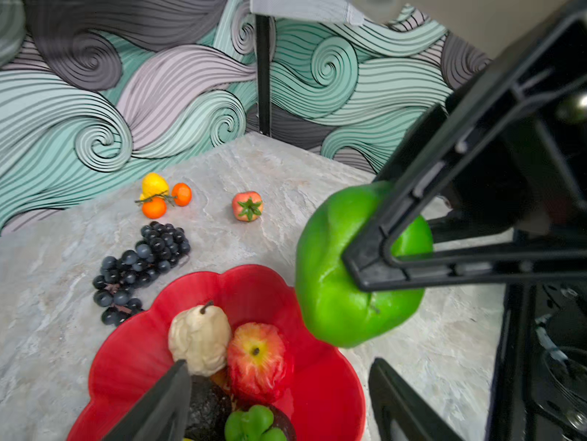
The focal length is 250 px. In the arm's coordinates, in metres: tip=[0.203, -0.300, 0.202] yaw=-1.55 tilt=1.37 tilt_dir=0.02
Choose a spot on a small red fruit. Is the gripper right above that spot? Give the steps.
Small red fruit: pixel (247, 206)
Going straight down, the gripper lands: below the picture
Error right in the picture ≈ -0.057 m
Error up in the picture ≈ 0.327 m
Picture right, in the arm's axes = (cos(yaw), sin(yaw)) = (cos(-1.55), sin(-1.55)) = (0.021, -1.000)
Picture up, in the arm's axes = (-sin(yaw), cos(yaw)) = (1.000, 0.021)
Move = error right × picture right + error up × picture up = -0.057 × (0.021, -1.000) + 0.327 × (1.000, 0.021) = (0.326, 0.064) m
Goal = tip + move = (0.203, -0.300) + (0.326, 0.064) = (0.529, -0.236) m
Distance to move = √(0.326² + 0.064²) = 0.332 m
Lined up (within 0.02 m)? 0.332 ≥ 0.02, so no
